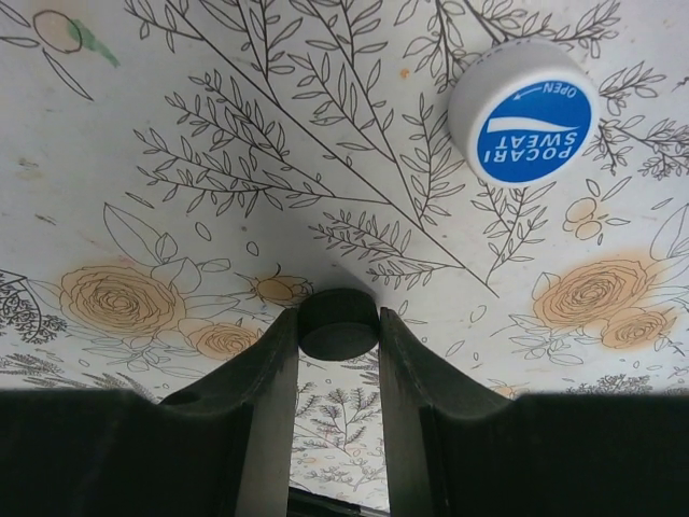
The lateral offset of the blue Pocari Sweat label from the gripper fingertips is 0.042 m to the right.
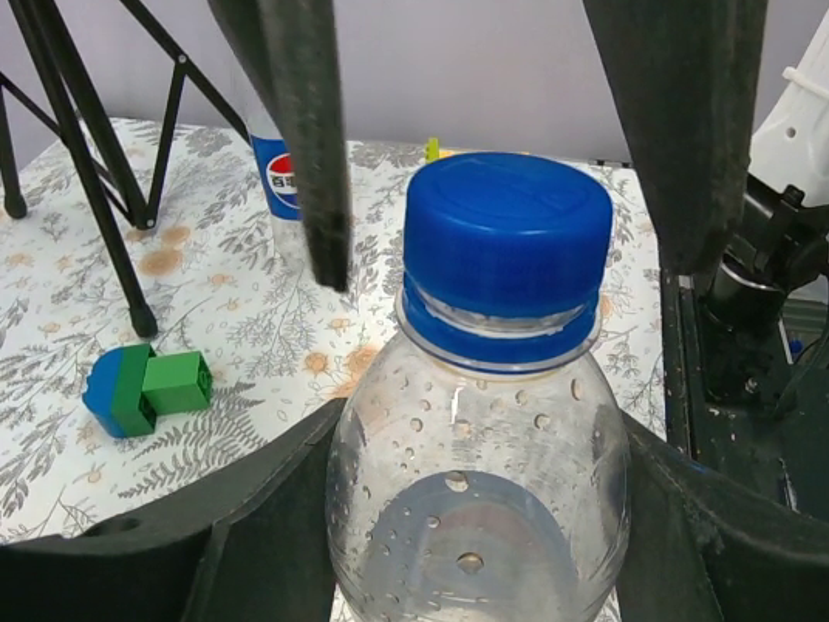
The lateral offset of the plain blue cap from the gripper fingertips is 0.004 m to the right.
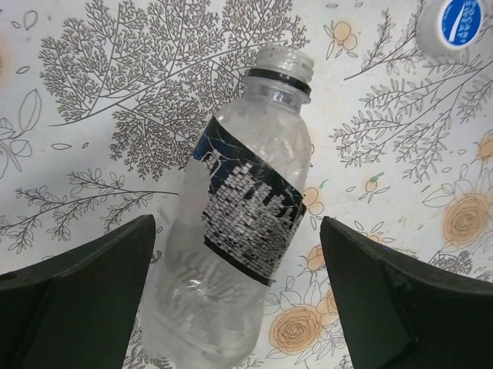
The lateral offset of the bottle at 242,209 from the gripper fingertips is 0.002 m to the right.
